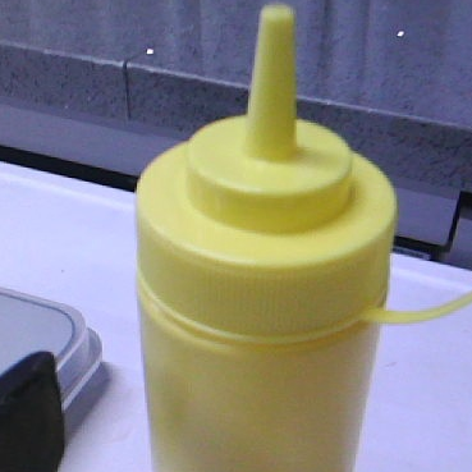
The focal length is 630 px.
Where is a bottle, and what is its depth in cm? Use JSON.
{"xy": [265, 354], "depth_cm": 13.3}
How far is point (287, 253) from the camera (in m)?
0.12
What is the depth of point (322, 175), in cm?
13.0
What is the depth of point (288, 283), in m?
0.12
